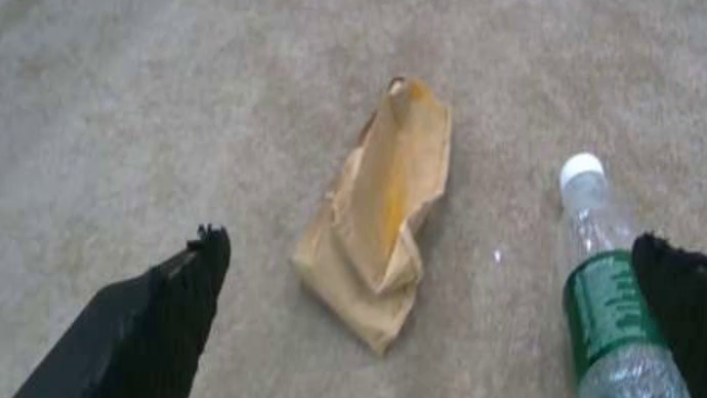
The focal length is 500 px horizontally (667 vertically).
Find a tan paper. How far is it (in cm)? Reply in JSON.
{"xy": [358, 256], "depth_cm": 29.0}
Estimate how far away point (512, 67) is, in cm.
48.1
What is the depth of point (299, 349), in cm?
32.3
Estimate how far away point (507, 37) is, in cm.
50.9
